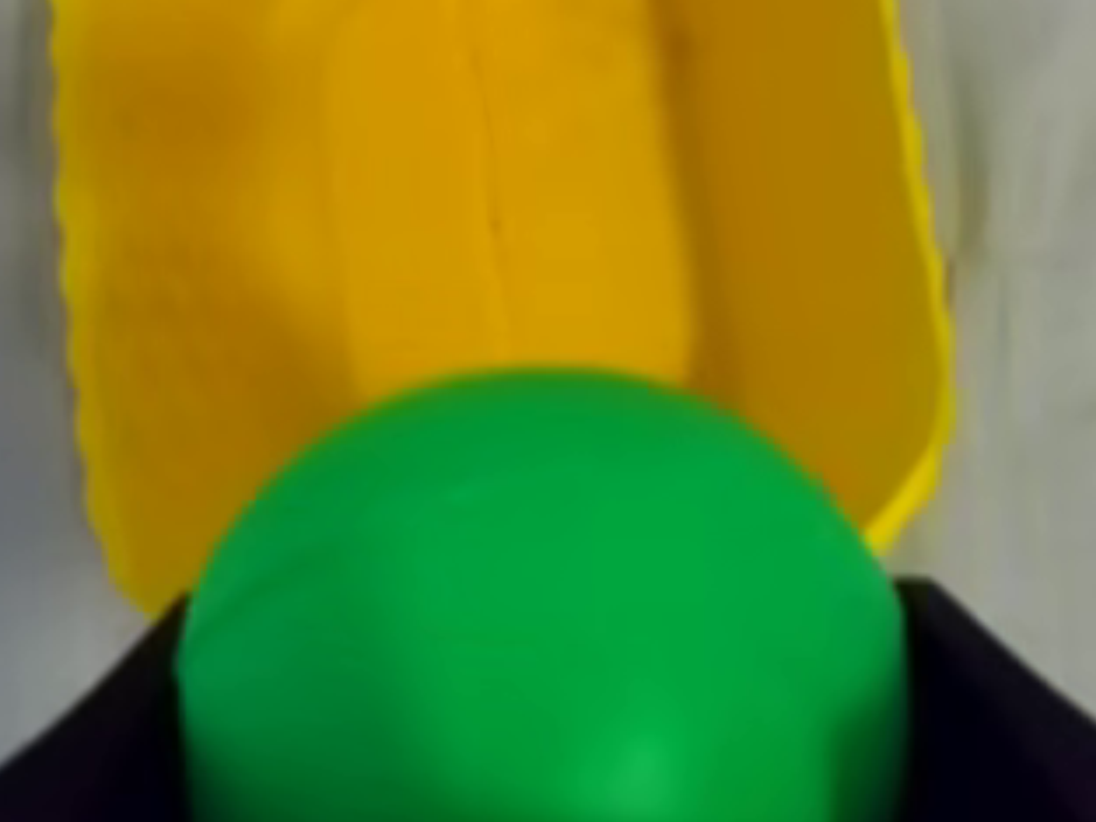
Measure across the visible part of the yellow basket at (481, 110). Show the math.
True size ≈ 18.8 cm
Edges: (62, 177), (906, 103)
Apparent size = √((906 - 62)² + (177 - 103)²) = 847 px
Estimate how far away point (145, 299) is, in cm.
31.0
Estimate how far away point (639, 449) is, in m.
0.11
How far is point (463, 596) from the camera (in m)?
0.10
